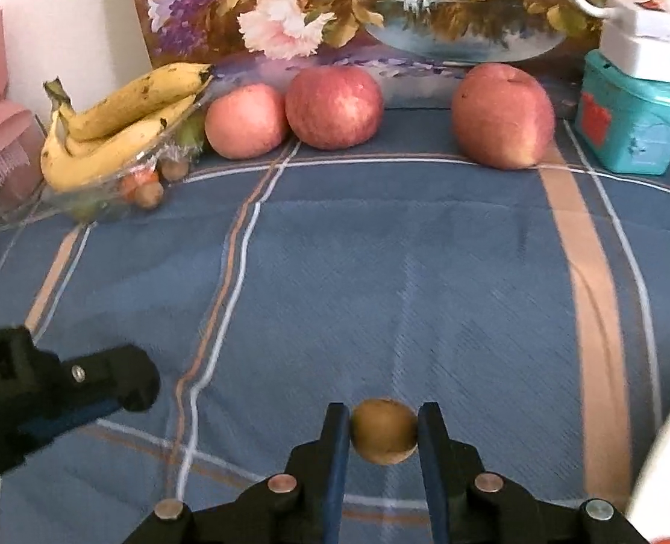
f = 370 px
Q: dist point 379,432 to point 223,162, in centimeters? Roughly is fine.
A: It's about 29 cm.
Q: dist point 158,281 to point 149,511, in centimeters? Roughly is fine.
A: It's about 16 cm.
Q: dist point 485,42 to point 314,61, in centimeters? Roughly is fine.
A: It's about 16 cm.
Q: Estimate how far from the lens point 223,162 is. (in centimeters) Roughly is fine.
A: The depth is 33 cm.
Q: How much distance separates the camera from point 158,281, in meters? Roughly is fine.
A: 0.25 m from the camera.
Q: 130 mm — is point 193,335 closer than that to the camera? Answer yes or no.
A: no
